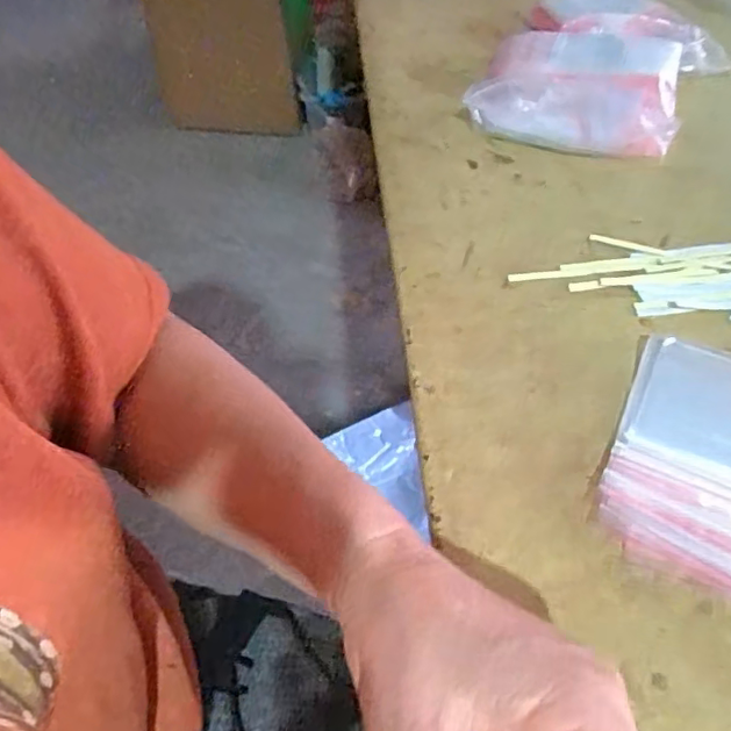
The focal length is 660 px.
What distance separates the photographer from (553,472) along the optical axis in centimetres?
31.7

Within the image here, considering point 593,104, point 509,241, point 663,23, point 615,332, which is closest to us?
point 615,332

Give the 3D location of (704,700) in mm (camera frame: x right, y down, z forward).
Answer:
(130, 128, 245)

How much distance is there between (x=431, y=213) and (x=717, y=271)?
7.57 inches

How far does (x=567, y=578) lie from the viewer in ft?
0.92

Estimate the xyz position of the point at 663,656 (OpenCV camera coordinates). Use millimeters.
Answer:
(119, 116, 256)

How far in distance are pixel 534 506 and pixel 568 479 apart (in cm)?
2.3

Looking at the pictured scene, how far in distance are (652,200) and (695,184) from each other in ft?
0.16

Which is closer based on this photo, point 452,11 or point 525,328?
point 525,328

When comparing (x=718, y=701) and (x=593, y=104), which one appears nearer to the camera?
(x=718, y=701)

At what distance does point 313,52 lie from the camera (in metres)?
1.76

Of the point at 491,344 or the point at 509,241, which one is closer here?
the point at 491,344

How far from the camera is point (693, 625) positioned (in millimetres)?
262

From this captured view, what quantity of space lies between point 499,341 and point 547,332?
2.9 cm

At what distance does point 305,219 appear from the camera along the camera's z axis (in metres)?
1.71

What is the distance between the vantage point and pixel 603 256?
1.365ft

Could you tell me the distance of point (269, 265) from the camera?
1620 millimetres

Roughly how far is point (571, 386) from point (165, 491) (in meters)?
0.21

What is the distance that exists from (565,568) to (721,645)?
6.6 centimetres

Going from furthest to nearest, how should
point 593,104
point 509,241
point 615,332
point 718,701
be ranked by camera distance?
point 593,104 > point 509,241 > point 615,332 > point 718,701

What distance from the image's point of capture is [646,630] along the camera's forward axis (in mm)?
263

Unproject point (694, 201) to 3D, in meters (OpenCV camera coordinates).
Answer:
(0.236, -0.118, 0.456)

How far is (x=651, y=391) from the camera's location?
0.34 metres
